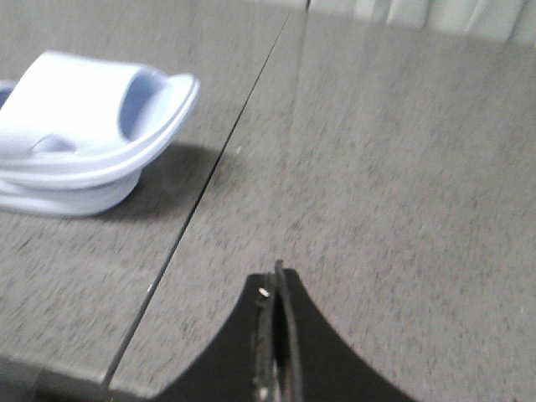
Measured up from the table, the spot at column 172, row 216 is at 0 millimetres.
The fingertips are 141 millimetres off the table.
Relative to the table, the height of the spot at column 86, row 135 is 75 millimetres.
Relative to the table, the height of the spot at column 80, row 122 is 80 millimetres.
